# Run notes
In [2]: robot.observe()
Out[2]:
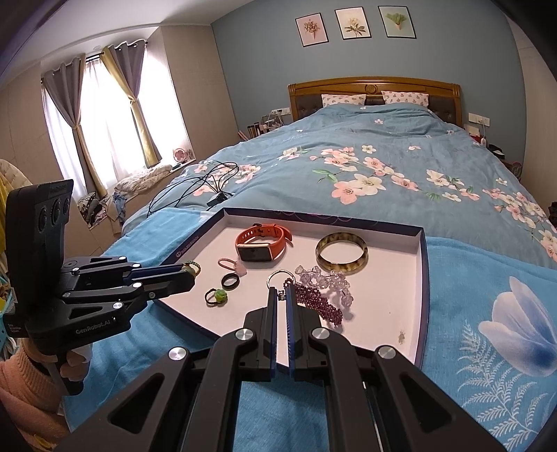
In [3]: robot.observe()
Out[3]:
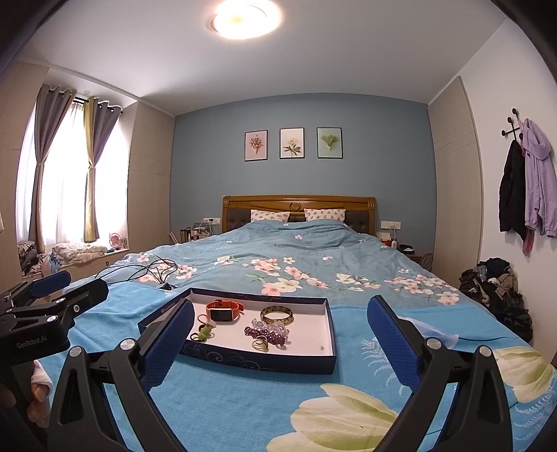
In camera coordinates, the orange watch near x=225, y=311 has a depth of thirty-six centimetres.
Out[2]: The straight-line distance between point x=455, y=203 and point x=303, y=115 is two hundred seven centimetres.
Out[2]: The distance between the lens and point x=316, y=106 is one hundred eighty-seven centimetres.
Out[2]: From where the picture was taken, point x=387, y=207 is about forty-two centimetres away.
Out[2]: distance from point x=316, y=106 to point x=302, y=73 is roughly forty-six centimetres
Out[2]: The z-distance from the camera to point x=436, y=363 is twelve centimetres.
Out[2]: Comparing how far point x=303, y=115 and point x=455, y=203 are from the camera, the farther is point x=303, y=115.
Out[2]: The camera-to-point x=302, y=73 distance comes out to one hundred eighty centimetres.
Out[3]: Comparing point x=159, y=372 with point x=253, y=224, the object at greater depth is point x=253, y=224.
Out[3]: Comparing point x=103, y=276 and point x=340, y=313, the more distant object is point x=103, y=276.
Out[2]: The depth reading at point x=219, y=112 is two hundred thirty-six centimetres.
